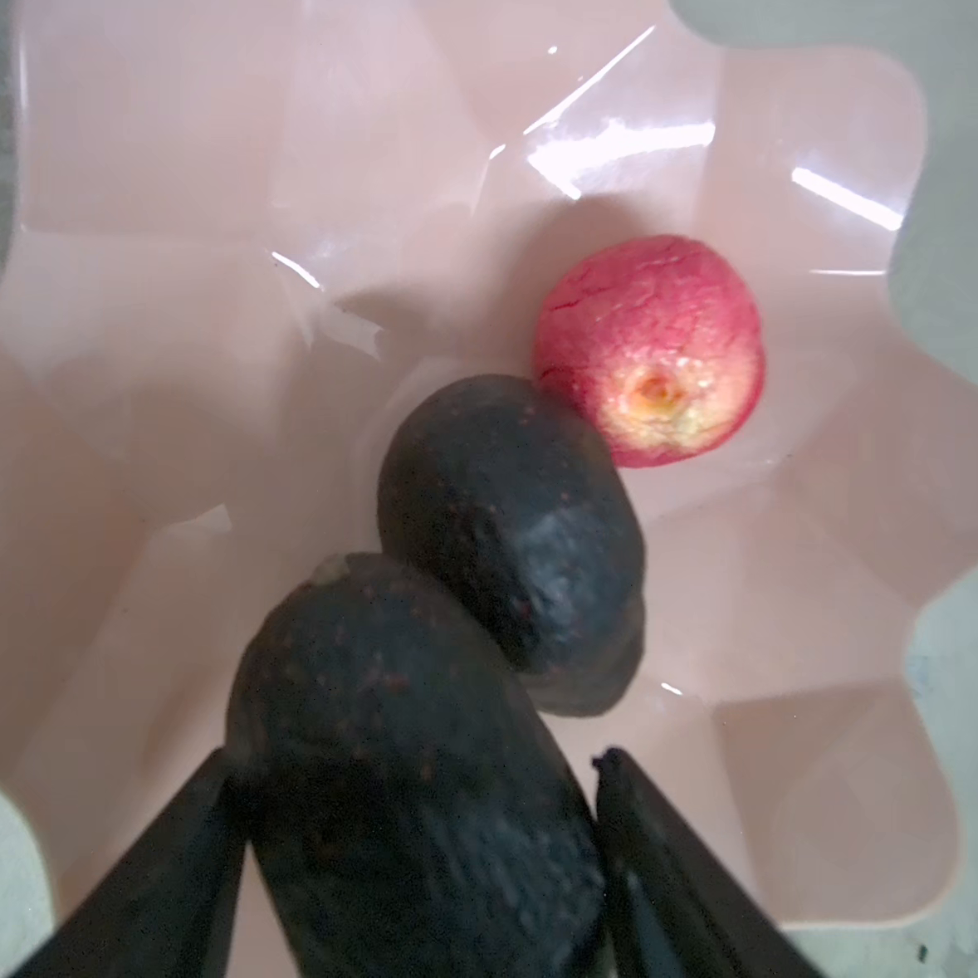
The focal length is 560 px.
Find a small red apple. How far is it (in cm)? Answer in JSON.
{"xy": [646, 349], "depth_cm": 13.2}
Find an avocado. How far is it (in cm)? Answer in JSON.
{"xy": [413, 806], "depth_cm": 6.9}
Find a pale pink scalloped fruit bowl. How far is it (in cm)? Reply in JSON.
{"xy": [325, 170], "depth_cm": 13.6}
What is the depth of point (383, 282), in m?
0.155
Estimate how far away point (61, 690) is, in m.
0.102
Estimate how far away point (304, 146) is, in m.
0.130
